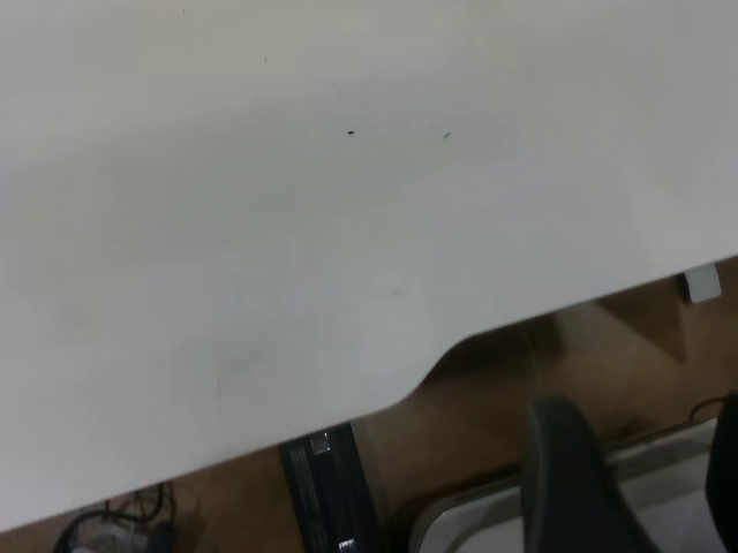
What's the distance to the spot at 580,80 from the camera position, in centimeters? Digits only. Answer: 43.2
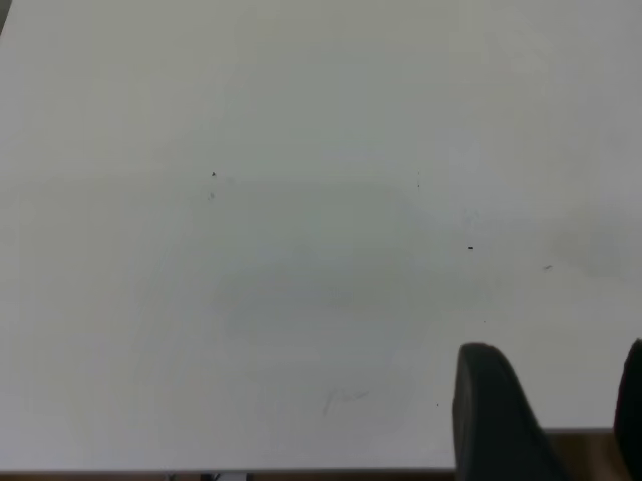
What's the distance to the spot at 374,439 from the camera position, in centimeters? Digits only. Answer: 40.9
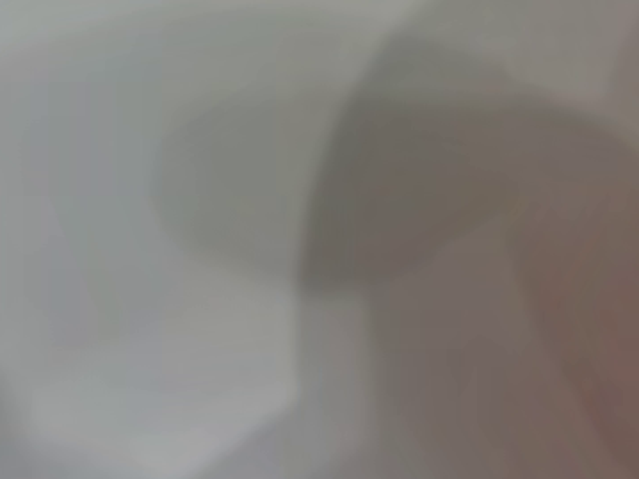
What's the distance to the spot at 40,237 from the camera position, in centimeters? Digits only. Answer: 15.4
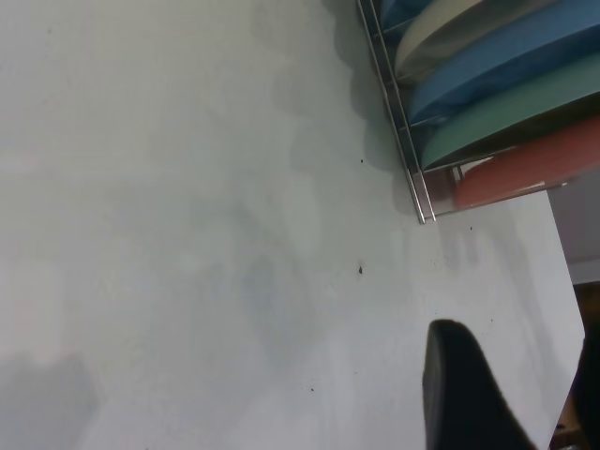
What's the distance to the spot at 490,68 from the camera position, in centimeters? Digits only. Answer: 32.1
